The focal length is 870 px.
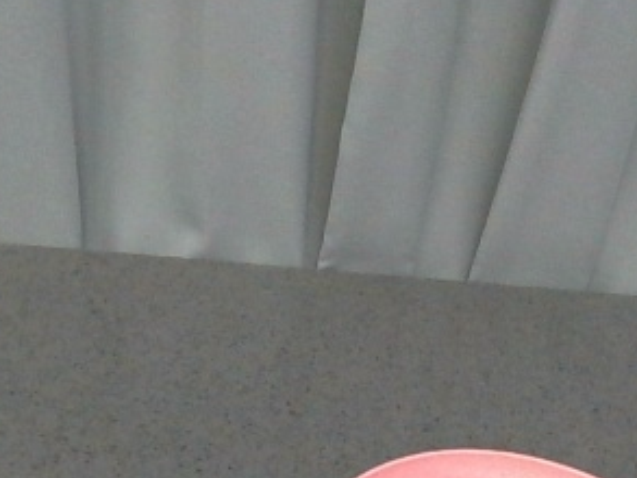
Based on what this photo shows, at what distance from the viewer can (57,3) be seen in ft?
2.08

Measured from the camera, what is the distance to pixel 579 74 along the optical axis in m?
0.65

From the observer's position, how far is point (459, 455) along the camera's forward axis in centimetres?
49.2

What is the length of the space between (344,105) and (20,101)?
249mm

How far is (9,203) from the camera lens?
707mm

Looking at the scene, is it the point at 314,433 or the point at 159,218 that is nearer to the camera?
the point at 314,433

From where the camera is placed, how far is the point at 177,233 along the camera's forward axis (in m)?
0.72

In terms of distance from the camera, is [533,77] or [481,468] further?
[533,77]

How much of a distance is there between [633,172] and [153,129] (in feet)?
1.23

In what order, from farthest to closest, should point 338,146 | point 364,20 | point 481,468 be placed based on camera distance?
point 338,146 → point 364,20 → point 481,468

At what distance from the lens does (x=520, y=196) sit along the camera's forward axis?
27.32 inches

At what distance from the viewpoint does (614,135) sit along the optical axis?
26.49 inches

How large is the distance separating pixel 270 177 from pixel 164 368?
0.19 meters

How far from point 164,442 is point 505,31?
378mm

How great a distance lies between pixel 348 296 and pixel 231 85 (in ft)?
0.61

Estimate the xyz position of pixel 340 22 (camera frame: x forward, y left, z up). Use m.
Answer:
(0.654, -0.014, 0.155)

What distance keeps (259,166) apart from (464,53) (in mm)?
172

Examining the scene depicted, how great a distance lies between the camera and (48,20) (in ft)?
2.10

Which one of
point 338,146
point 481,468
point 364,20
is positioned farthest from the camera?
point 338,146

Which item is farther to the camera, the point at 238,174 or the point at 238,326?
the point at 238,174

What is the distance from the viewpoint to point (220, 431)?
1.742 feet

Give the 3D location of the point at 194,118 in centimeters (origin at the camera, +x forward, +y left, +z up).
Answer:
(67.5, 9.6, 9.1)

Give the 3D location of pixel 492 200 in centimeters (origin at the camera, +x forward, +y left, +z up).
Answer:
(69.7, -13.4, 2.8)
